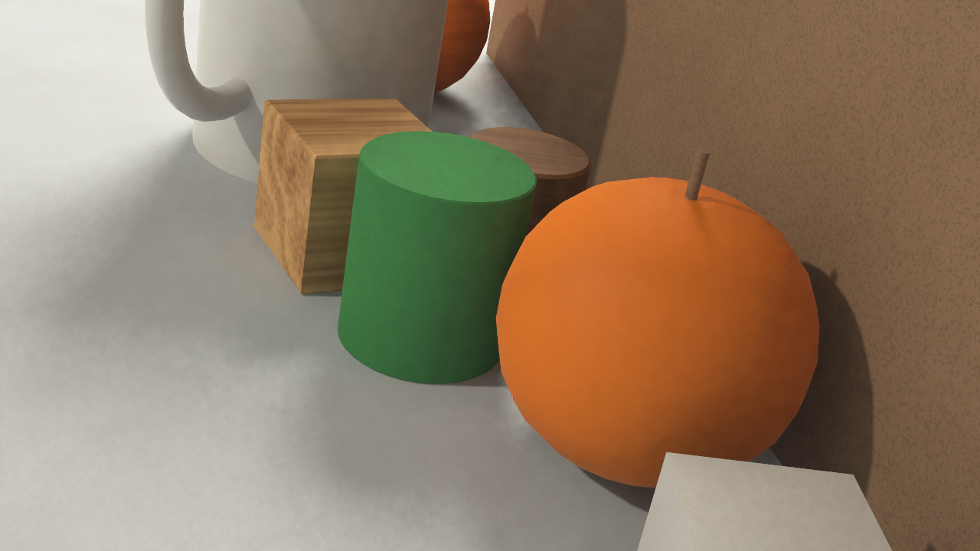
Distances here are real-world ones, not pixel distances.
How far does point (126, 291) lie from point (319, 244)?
0.049 m

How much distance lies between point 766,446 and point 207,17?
0.694 ft

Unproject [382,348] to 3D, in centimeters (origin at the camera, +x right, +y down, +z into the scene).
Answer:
(-2.5, 1.7, 26.4)

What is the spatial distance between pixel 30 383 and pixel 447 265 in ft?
0.302

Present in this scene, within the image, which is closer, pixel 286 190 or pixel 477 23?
pixel 286 190

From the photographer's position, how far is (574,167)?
313 mm

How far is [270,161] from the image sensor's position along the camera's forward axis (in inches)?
11.99

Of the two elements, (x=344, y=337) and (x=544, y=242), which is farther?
(x=344, y=337)

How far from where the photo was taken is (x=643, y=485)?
0.766 feet

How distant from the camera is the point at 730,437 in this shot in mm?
218

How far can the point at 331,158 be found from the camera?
0.911ft

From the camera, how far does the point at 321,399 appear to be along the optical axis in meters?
0.254

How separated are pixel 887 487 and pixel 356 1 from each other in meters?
0.195

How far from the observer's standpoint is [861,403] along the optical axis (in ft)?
0.767

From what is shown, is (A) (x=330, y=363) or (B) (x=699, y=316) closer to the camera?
(B) (x=699, y=316)

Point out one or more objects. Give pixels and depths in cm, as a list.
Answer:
- cylinder [431, 254]: 25.1 cm

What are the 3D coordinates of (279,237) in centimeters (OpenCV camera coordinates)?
(-5.6, -1.0, 30.3)

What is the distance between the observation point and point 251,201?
13.28 inches
